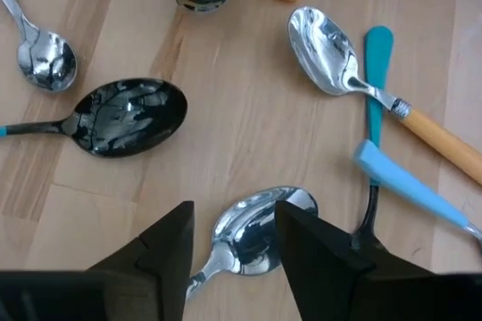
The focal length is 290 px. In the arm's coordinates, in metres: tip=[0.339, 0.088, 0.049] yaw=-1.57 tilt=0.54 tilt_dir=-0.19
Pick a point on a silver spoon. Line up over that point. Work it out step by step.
Silver spoon: at (245, 255)
Spot straight below the gripper: (213, 211)
Offset right in the picture ≈ 0.015 m
Offset up in the picture ≈ -0.023 m
Picture right, in the arm's axes = (cos(yaw), sin(yaw)) = (cos(-1.57), sin(-1.57)) = (0.001, -1.000)
Picture up, in the arm's axes = (-sin(yaw), cos(yaw)) = (1.000, 0.001)
Move = offset right × picture right + offset up × picture up = 0.015 × (0.001, -1.000) + (-0.023) × (1.000, 0.001) = (-0.023, -0.015) m
Target = tip + move = (0.339, 0.088) + (-0.023, -0.015) = (0.316, 0.073) m
Length of the move = √((-0.023)² + (-0.015)²) = 0.027 m
Lined up before moving (within 0.02 m)? 0.027 ≥ 0.02, so no
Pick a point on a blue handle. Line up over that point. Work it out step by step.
Blue handle: at (386, 172)
Spot straight below the gripper: (213, 211)
Offset right in the picture ≈ 0.098 m
Offset up in the picture ≈ 0.022 m
Picture right, in the arm's axes = (cos(yaw), sin(yaw)) = (cos(-1.57), sin(-1.57)) = (0.001, -1.000)
Picture up, in the arm's axes = (-sin(yaw), cos(yaw)) = (1.000, 0.001)
Move = offset right × picture right + offset up × picture up = 0.098 × (0.001, -1.000) + 0.022 × (1.000, 0.001) = (0.022, -0.098) m
Target = tip + move = (0.339, 0.088) + (0.022, -0.098) = (0.361, -0.010) m
Length of the move = √(0.022² + (-0.098)²) = 0.100 m
Lined up before moving (within 0.02 m)? 0.100 ≥ 0.02, so no
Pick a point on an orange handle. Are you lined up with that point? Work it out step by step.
Orange handle: at (447, 144)
Spot straight below the gripper: (213, 211)
Offset right in the picture ≈ 0.153 m
Offset up in the picture ≈ 0.044 m
Picture right, in the arm's axes = (cos(yaw), sin(yaw)) = (cos(-1.57), sin(-1.57)) = (0.001, -1.000)
Picture up, in the arm's axes = (-sin(yaw), cos(yaw)) = (1.000, 0.001)
Move = offset right × picture right + offset up × picture up = 0.153 × (0.001, -1.000) + 0.044 × (1.000, 0.001) = (0.044, -0.153) m
Target = tip + move = (0.339, 0.088) + (0.044, -0.153) = (0.383, -0.065) m
Length of the move = √(0.044² + (-0.153)²) = 0.159 m
Lined up (within 0.02 m)? 0.159 ≥ 0.02, so no
